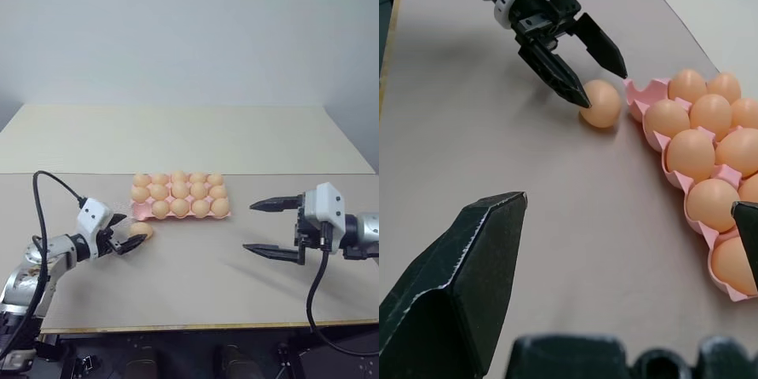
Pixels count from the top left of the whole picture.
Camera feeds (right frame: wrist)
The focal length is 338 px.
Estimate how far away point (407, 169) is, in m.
0.24
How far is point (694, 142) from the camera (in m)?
0.27
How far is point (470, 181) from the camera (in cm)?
25.0
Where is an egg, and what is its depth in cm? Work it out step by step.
Pixel: (600, 102)
Endpoints: (597, 127), (605, 81)
Size in pixels = √((605 - 597)² + (127 - 81)²) = 47 px
Physical size ≈ 4.5 cm
Distance from the camera = focal length · physical size / size in pixels = 338 · 4.5 / 47 = 32.4 cm
